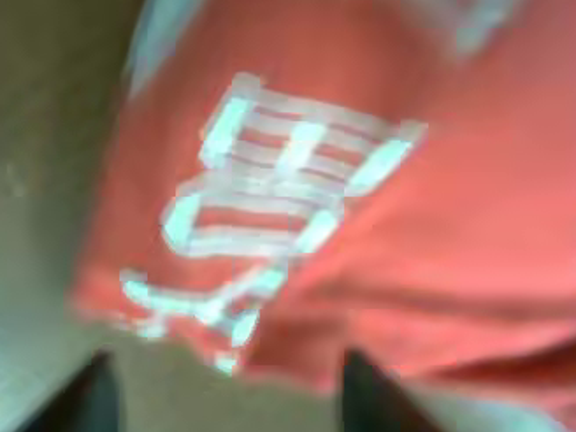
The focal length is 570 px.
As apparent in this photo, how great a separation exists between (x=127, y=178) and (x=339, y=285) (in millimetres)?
59

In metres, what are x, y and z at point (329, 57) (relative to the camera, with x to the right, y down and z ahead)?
(0.008, -0.033, 0.116)

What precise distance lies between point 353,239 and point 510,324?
0.189ft

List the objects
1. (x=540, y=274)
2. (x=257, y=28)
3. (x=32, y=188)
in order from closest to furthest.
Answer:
(x=257, y=28) → (x=32, y=188) → (x=540, y=274)

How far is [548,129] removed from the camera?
0.14m

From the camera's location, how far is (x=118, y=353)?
16.6 centimetres

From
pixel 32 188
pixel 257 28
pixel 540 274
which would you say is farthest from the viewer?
pixel 540 274

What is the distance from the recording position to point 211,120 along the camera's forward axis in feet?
0.39

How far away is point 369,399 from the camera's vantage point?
7.7 cm

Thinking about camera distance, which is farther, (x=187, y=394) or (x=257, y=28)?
(x=187, y=394)

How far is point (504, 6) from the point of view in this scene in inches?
4.83

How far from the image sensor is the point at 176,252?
13.0 centimetres

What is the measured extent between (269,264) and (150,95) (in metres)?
0.05

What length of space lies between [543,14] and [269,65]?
62mm

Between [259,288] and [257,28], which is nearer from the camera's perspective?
[257,28]

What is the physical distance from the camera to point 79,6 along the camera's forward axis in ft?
0.42

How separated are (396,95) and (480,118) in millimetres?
24

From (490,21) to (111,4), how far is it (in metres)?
0.09

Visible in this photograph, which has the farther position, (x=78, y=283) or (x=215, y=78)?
(x=78, y=283)

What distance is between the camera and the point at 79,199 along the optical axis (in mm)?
145

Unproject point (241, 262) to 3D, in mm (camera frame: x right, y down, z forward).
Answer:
(-11, 11, 134)

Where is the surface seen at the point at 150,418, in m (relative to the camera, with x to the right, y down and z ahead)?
(-0.043, 0.063, 0.177)

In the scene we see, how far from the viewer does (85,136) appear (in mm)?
139
